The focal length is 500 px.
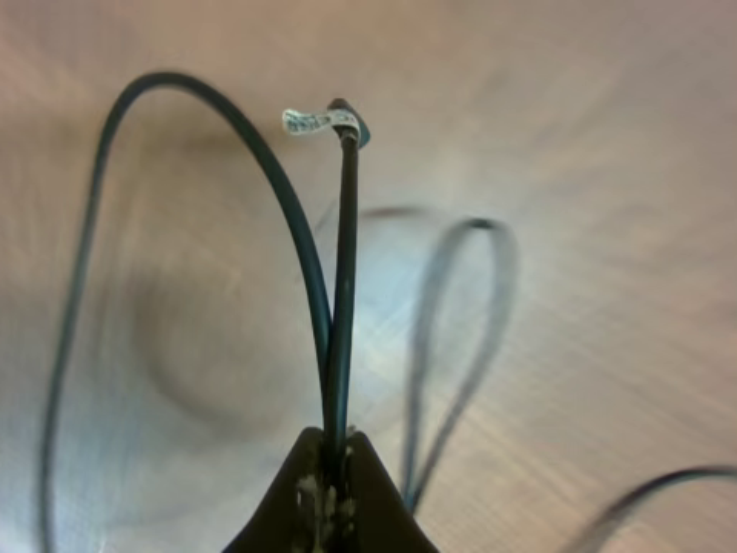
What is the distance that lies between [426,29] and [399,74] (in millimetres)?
26

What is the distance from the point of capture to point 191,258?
219 millimetres

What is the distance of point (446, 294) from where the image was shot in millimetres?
245

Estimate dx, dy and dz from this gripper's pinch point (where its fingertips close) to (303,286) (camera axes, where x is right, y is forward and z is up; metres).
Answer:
(-0.024, 0.135, 0.029)

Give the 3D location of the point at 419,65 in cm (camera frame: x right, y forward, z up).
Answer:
(2.4, 24.1, 10.2)

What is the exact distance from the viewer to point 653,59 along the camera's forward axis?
0.27m

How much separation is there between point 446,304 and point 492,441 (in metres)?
0.07

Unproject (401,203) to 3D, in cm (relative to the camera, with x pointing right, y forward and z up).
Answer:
(1.5, 24.0, 3.5)

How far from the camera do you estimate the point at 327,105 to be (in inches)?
9.13

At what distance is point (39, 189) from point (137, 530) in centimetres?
15.6

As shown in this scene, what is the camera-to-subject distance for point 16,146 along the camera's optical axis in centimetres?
20.3

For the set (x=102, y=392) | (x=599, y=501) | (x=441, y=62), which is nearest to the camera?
(x=102, y=392)

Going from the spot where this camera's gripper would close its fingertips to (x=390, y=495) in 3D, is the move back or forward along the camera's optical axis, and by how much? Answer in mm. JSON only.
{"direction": "back", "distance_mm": 27}

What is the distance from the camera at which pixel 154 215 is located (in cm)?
21.5

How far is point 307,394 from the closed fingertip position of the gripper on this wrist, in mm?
138

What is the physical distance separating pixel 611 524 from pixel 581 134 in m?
0.20

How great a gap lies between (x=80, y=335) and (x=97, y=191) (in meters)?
0.06

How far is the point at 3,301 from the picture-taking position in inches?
7.97

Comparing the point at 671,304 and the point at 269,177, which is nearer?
the point at 269,177

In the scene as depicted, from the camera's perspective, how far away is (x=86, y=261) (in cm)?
21.0

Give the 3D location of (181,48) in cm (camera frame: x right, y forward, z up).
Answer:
(-8.4, 21.8, 10.2)

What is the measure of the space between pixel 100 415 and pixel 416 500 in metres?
0.15

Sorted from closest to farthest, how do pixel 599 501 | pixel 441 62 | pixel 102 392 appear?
pixel 102 392, pixel 441 62, pixel 599 501

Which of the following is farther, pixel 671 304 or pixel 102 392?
pixel 671 304

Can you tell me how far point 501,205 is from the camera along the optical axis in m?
0.25

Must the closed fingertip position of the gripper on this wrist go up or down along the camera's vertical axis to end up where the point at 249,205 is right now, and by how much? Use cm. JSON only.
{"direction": "up", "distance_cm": 6.6}
